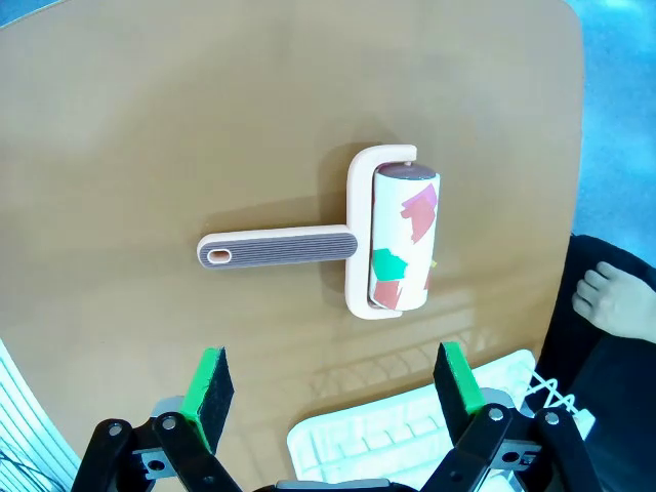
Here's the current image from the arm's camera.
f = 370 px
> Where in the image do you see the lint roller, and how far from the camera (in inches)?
[390, 240], 9.9 in
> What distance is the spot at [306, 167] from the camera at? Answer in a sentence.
It's about 10.2 in away.
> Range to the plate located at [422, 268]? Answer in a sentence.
The camera can't see the plate from here.
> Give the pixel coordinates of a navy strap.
The camera can't see the navy strap from here.
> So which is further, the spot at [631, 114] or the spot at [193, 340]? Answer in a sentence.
The spot at [631, 114] is farther.
